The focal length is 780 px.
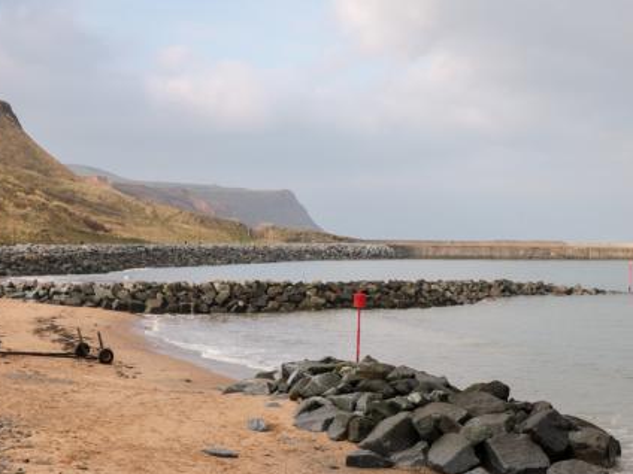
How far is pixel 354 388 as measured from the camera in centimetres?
1787

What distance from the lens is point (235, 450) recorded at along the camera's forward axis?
13.2 meters

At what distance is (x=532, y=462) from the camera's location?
13089 mm

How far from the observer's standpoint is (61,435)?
12699 mm

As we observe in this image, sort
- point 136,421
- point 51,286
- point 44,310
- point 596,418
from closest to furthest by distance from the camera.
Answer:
point 136,421, point 596,418, point 44,310, point 51,286

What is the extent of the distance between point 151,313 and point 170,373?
65.3 feet

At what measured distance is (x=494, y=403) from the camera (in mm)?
16145

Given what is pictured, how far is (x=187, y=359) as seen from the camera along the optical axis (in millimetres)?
25122

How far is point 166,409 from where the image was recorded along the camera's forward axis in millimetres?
15746

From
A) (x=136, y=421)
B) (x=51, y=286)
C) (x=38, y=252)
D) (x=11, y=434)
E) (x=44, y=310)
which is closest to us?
(x=11, y=434)

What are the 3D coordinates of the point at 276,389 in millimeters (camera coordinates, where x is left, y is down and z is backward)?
(940, 3692, -18864)

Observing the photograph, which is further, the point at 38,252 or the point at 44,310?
the point at 38,252

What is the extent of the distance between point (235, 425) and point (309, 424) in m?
1.49

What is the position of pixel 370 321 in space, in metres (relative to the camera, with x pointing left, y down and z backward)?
(-2.87, 4.43, -40.79)

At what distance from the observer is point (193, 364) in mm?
24106

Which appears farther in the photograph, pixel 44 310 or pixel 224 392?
pixel 44 310

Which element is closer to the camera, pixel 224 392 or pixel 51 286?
pixel 224 392

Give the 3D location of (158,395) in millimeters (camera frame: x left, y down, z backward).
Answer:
(3377, 3442, -17114)

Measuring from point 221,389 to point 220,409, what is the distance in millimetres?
2832

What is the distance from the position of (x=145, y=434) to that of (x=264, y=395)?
17.1 ft

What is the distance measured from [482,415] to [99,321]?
22410mm

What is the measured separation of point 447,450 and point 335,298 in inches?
1354

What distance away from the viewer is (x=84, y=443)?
1242 centimetres
